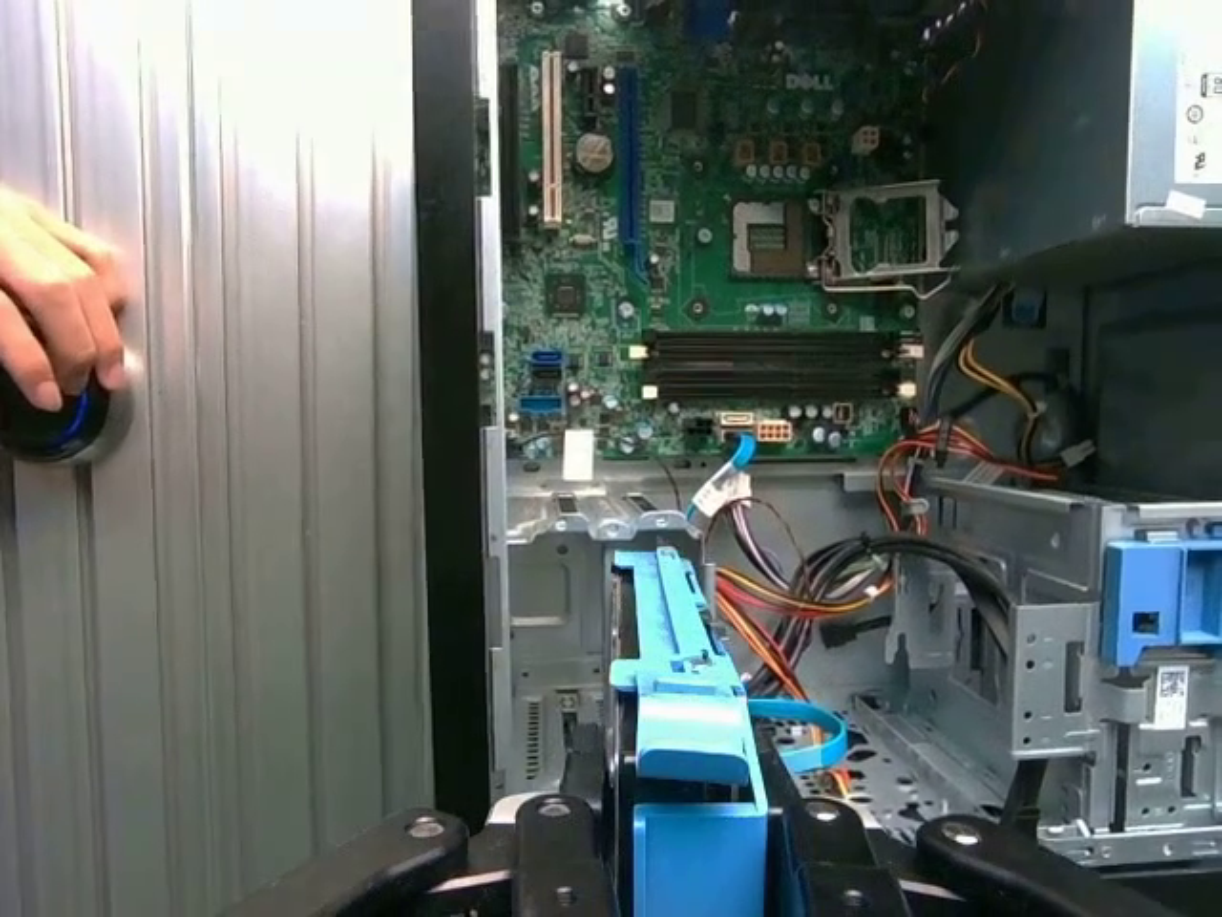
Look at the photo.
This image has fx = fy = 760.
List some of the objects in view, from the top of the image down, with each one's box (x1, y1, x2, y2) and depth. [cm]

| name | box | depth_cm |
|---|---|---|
| green motherboard | [498, 0, 939, 460] | 41.0 |
| open metal computer case | [416, 0, 1222, 867] | 40.8 |
| blue cable | [685, 434, 756, 520] | 37.3 |
| blue cable | [748, 699, 848, 774] | 26.2 |

